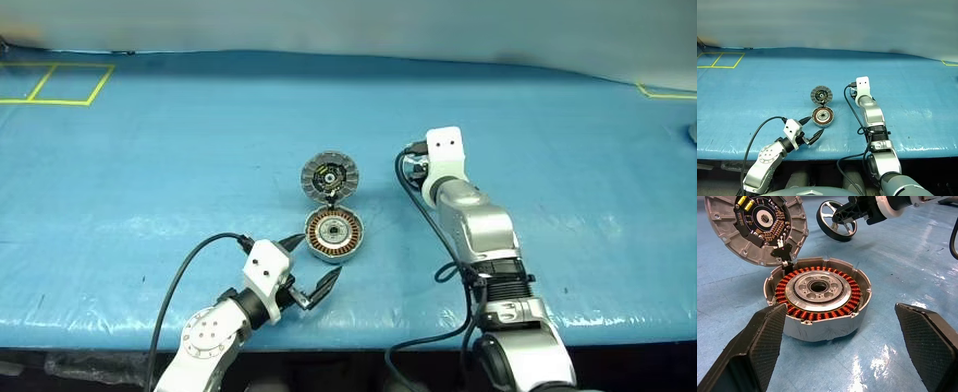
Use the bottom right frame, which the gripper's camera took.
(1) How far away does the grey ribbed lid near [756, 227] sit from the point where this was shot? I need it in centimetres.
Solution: around 15.3 centimetres
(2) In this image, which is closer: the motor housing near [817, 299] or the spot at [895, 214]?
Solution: the motor housing near [817, 299]
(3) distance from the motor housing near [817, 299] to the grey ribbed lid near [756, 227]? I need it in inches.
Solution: around 3.7 inches
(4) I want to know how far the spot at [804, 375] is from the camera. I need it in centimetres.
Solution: around 11.5 centimetres
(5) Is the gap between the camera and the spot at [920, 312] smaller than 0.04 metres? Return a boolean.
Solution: false
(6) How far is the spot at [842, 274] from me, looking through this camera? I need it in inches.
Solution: around 6.8 inches
